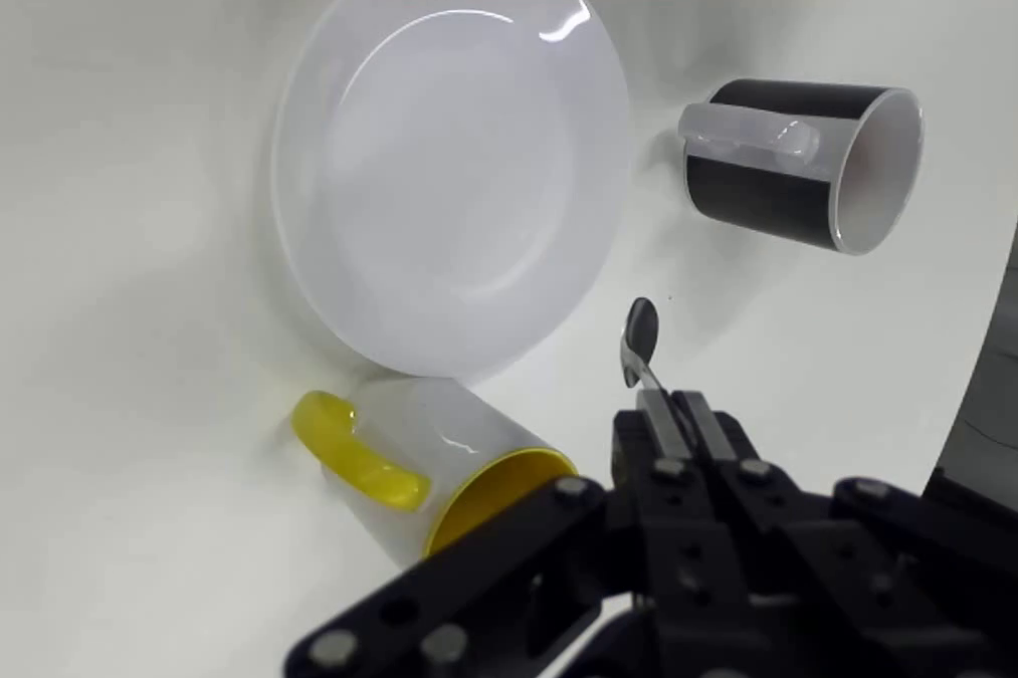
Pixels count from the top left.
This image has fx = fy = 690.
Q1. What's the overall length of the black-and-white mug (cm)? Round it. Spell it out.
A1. thirteen centimetres

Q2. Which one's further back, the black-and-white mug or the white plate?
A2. the black-and-white mug

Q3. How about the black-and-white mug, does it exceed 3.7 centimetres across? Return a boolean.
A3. true

